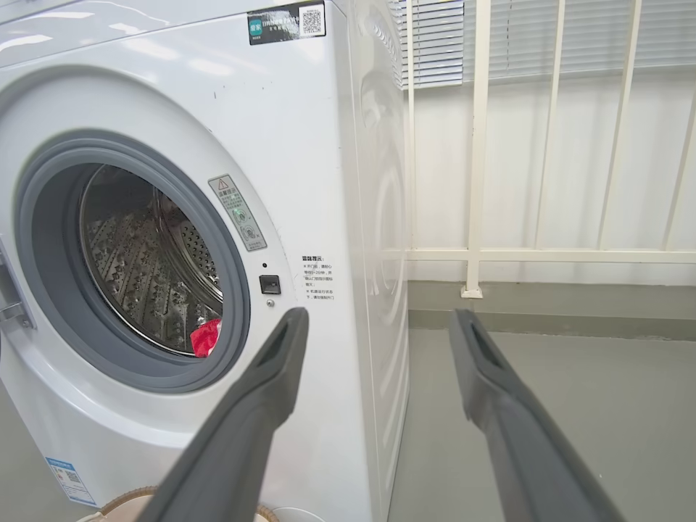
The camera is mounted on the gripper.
Depth-wise, which is further back, pixel (x=534, y=215) or pixel (x=475, y=491)?
Answer:
pixel (x=534, y=215)
Does pixel (x=251, y=175) sit beyond the 19 cm mark from the camera?
Answer:
yes
Find the real distance, not the image one, between pixel (x=75, y=391) and pixel (x=620, y=374). (Unit: cm) Number only.
Answer:
122.2
Find which of pixel (x=75, y=391) and pixel (x=620, y=374) lies farther from the camera.
Answer:
pixel (x=620, y=374)
